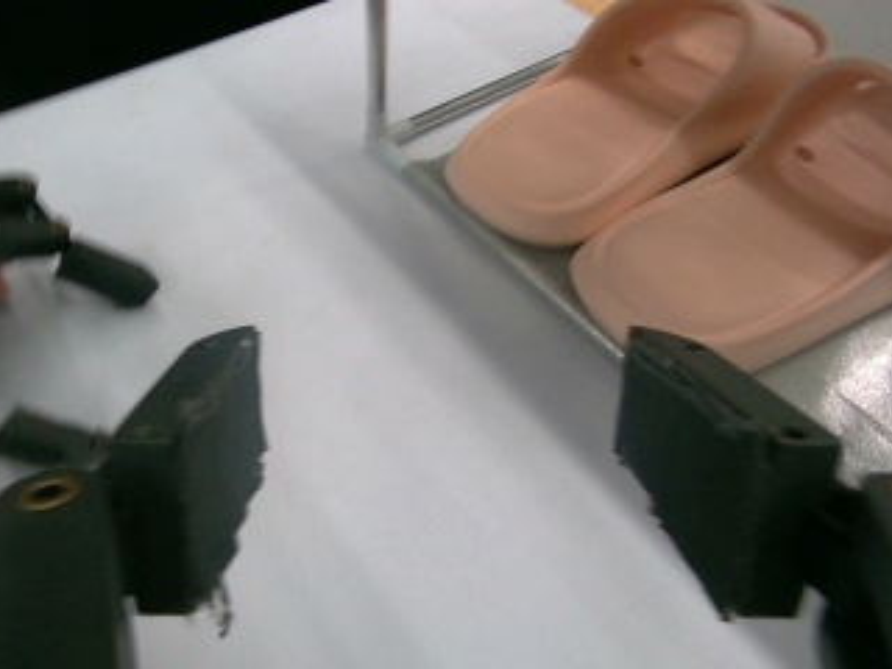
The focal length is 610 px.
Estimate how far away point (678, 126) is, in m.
0.306
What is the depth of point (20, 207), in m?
0.248
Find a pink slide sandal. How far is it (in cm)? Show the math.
Location: (826, 224)
Endpoints: (742, 152), (866, 313)
Size in the image = sqrt((866 - 742)**2 + (313 - 152)**2) = 203 px
Real size ~ 9.2 cm
Depth = focal length * real size / size in the image = 610 * 9.2 / 203 = 27.6 cm
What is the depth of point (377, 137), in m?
0.341
